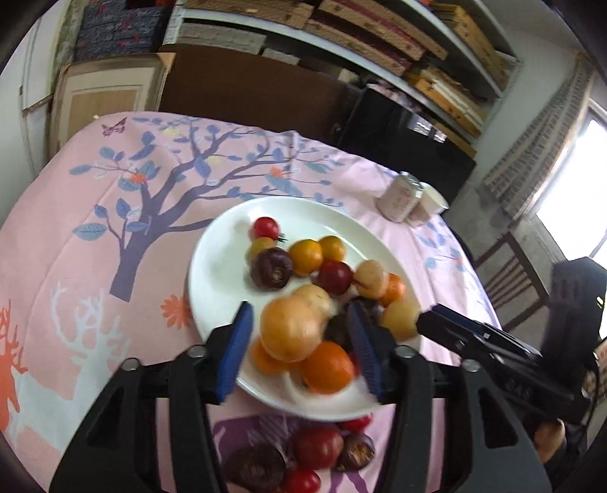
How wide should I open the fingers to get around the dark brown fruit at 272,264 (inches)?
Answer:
1.5 in.
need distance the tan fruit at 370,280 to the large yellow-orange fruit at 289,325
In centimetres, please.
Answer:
10.9 cm.
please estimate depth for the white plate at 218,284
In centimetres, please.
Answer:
20.2 cm.
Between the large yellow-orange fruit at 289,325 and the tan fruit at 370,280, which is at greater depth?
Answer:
The tan fruit.
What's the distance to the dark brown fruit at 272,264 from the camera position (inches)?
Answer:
8.1 in.
